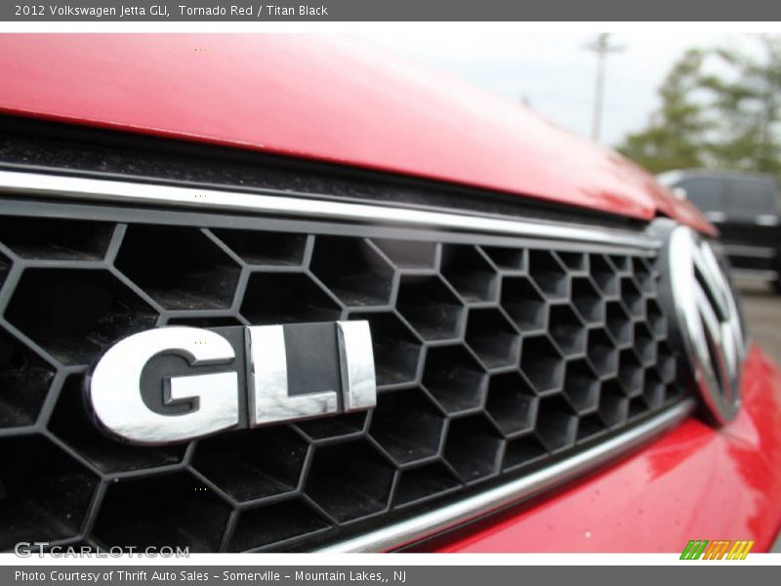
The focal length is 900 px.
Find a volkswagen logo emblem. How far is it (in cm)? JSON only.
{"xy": [703, 317], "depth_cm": 53.7}
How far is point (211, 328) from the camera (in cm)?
31.8
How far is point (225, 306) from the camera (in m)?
0.326
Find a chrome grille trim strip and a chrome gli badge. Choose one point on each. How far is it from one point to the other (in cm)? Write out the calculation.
Chrome grille trim strip: pixel (511, 490), depth ≈ 40.1 cm
Chrome gli badge: pixel (230, 378), depth ≈ 31.5 cm
Gap across the image ≈ 12.4 cm
Depth gap = 40.1 - 31.5 = 8.6 cm
Distance = sqrt(gap across the image^2 + depth gap^2) = sqrt(12.4^2 + 8.6^2) = 15.1 cm
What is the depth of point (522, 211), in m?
0.451
